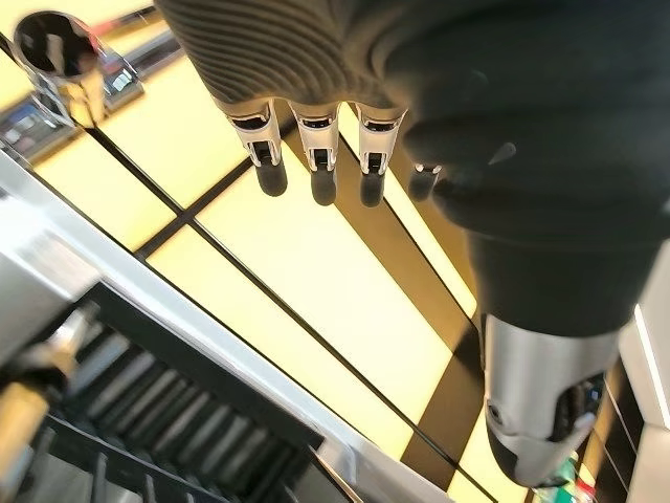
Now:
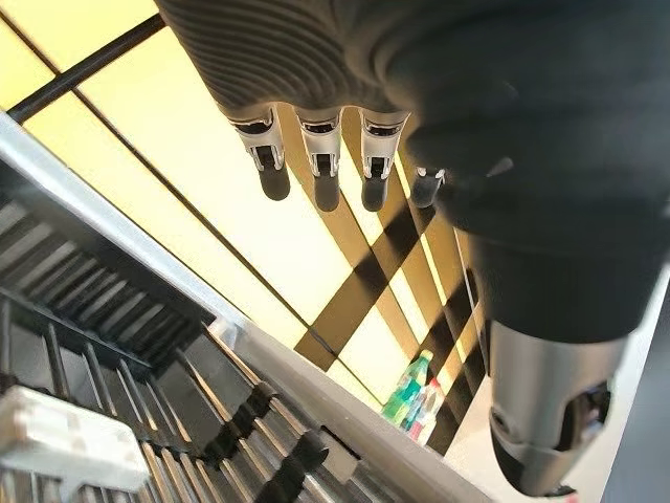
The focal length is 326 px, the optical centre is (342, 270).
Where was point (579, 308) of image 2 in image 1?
on the gripper
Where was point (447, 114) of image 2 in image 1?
on the gripper
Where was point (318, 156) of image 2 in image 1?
on the gripper
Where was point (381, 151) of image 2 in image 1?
moved
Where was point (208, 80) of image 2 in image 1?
on the gripper
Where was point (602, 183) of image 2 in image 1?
on the gripper
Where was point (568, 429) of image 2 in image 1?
on the gripper
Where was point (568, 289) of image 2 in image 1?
on the gripper
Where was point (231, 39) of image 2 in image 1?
on the gripper
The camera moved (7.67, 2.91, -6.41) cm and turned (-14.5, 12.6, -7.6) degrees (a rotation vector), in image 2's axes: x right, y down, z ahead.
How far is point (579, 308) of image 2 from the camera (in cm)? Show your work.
Same point in image 1: it moves with the camera, so can't triangulate
Depth by eye ≈ 6.5 cm
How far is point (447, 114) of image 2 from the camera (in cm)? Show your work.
Same point in image 1: it moves with the camera, so can't triangulate
Depth by eye ≈ 5.8 cm
